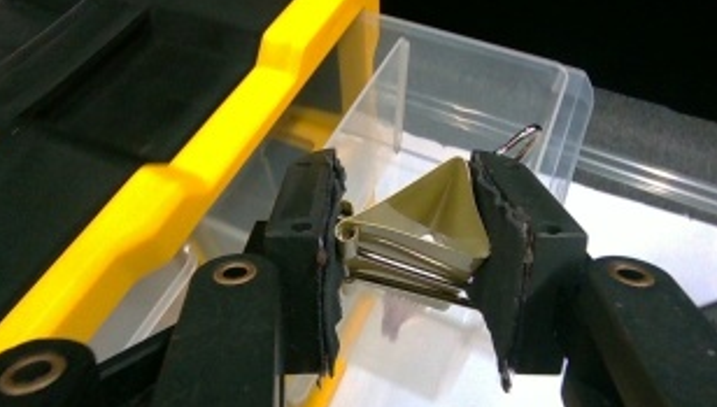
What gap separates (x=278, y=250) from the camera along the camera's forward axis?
0.259 feet

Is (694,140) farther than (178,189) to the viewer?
Yes

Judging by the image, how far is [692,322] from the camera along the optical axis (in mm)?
63

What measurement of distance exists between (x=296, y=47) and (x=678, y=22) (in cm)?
116.0

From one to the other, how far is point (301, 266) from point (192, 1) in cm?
15.0

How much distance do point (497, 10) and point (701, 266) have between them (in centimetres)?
88.2

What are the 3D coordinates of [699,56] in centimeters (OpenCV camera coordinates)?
(74.6, -32.1, 108.6)

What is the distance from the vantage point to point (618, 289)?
0.069m

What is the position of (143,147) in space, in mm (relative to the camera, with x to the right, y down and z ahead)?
(-66, -17, 152)

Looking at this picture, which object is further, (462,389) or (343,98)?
(462,389)

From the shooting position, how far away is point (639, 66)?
45.71 inches

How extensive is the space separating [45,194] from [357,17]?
135 millimetres

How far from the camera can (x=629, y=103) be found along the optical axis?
1.279 m

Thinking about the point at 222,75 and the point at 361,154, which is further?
the point at 361,154

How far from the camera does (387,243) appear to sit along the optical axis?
10.2 centimetres

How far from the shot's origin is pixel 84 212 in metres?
0.134

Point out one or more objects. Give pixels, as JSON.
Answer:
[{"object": "pale binder clip", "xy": [420, 226]}]

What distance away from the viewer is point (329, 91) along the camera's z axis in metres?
0.257
